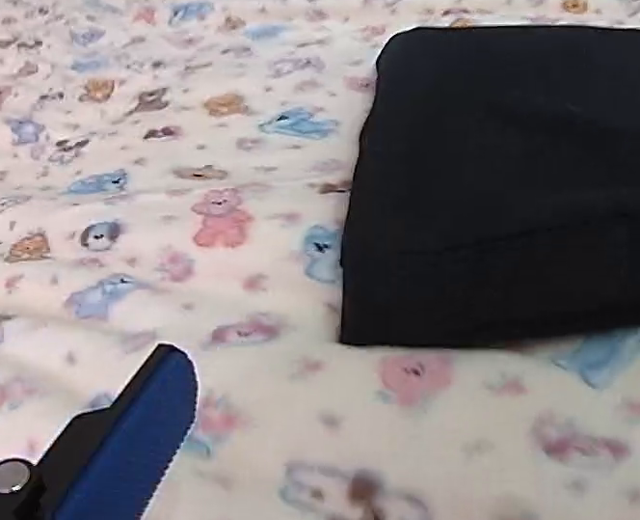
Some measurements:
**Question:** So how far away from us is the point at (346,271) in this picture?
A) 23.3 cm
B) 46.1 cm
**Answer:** A

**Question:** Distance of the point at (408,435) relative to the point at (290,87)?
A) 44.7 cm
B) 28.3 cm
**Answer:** B

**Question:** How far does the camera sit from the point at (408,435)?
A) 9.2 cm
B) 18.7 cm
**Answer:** B

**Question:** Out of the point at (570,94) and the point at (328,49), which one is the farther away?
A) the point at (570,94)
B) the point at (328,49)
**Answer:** B

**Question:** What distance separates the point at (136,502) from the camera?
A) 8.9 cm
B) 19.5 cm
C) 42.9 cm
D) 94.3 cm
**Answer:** A

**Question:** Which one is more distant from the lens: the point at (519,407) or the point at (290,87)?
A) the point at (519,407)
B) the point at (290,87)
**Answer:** B

